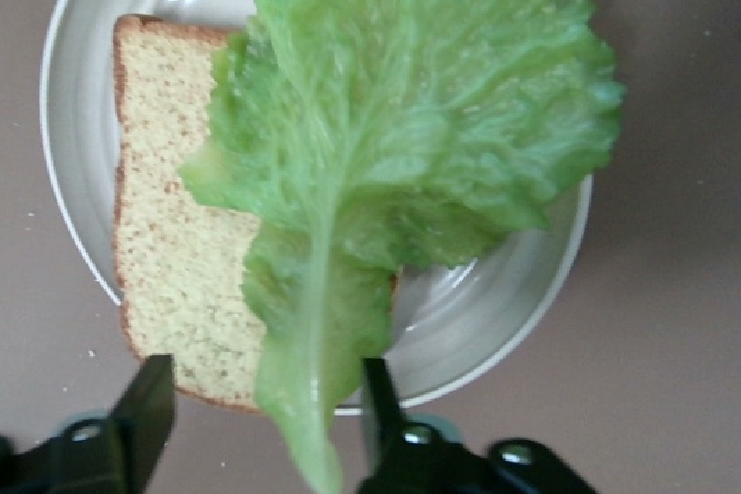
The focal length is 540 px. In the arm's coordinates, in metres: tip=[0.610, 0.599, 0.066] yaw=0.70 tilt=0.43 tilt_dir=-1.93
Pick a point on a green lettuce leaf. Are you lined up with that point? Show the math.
Green lettuce leaf: pixel (417, 89)
Spot straight below the gripper: (280, 369)
Offset right in the picture: about 0.035 m
Offset up in the picture: about 0.087 m
Picture right, in the arm's axes = (cos(yaw), sin(yaw)) = (cos(0.70), sin(0.70)) = (0.765, 0.644)
Picture up, in the arm's axes = (-sin(yaw), cos(yaw)) = (-0.644, 0.765)
Move = offset right * picture right + offset up * picture up = 0.035 * (0.765, 0.644) + 0.087 * (-0.644, 0.765) = (-0.029, 0.089) m
Goal = tip + move = (0.610, 0.599) + (-0.029, 0.089) = (0.581, 0.688) m
Distance to move = sqrt((-0.029)^2 + 0.089^2) = 0.094 m
Lined up (within 0.02 m)? 0.094 >= 0.02, so no
